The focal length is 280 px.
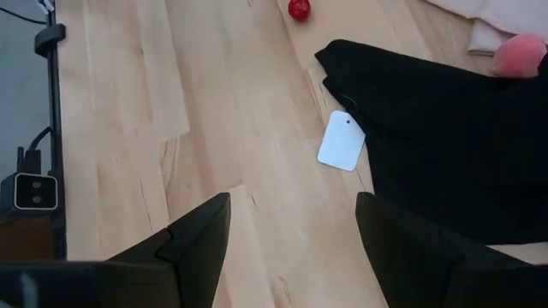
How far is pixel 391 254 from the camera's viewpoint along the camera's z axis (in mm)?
83

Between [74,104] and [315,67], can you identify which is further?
[74,104]

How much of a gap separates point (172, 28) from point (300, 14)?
6.92 inches

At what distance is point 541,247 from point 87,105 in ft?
1.653

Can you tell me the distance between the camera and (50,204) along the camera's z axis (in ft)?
1.101

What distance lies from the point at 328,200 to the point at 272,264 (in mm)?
78

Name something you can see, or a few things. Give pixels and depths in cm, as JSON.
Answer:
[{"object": "white tag", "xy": [340, 140], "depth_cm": 25.9}]

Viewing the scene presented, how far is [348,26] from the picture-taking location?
0.281m

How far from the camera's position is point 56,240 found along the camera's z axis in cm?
34.5

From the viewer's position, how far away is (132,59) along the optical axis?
1.222 ft

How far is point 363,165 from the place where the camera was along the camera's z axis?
249 millimetres

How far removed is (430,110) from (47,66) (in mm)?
533

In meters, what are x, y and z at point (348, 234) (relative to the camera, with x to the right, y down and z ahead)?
(0.067, 0.068, 0.241)

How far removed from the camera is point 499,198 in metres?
0.209

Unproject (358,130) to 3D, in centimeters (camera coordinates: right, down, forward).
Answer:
(7.9, -2.4, 25.5)

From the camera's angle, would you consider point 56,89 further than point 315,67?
Yes

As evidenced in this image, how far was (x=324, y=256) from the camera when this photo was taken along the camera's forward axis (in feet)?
0.800

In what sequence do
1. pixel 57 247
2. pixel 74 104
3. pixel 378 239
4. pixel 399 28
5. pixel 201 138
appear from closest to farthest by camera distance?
pixel 378 239
pixel 399 28
pixel 201 138
pixel 57 247
pixel 74 104
